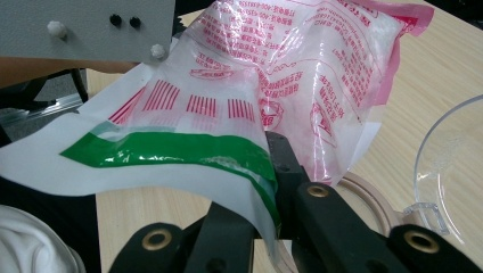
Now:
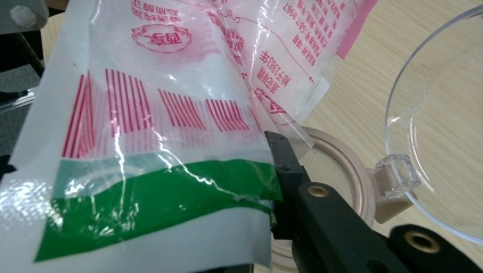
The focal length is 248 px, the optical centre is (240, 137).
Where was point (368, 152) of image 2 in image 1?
[390, 188]
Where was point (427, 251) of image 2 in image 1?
on the gripper
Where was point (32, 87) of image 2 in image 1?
[61, 96]
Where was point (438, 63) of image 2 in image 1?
[465, 126]
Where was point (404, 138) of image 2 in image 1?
[432, 187]
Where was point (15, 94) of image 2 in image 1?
[44, 103]
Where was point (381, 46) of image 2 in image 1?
[403, 82]
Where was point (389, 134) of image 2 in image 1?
[417, 184]
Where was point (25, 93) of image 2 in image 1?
[54, 103]
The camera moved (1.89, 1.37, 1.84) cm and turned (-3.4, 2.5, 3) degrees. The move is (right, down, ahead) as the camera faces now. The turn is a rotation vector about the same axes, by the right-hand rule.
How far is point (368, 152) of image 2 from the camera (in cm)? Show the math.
In image 1: (390, 188)
Lens distortion: small
Without the rotation = (390, 188) rotated by (3.4, -2.5, -3) degrees = (376, 164)
Parallax in y = 164 − 152 = 12 px
Pixels from centre = 164 − 137 = 27 px
Depth = (focal length × move down − pixels from centre × move ahead) ÷ parallax = (248 × 1.37 − 27 × 1.84) ÷ 12 = (339.76 − 49.68) ÷ 12 = 290.08 ÷ 12 = 24.2 cm
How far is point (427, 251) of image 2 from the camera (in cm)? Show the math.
In image 1: it moves with the camera, so can't triangulate
Estimated depth ≈ 5.5 cm
